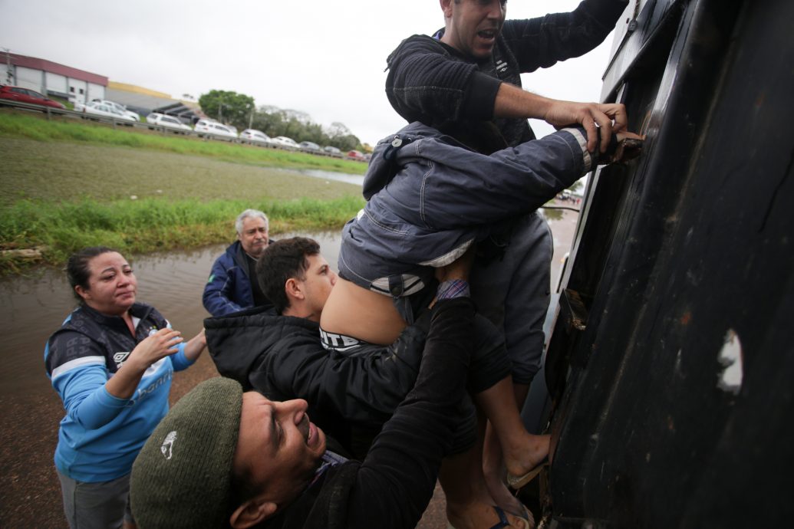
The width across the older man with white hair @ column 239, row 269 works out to 0.40 m.
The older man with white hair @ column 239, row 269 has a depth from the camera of 2.68 m.
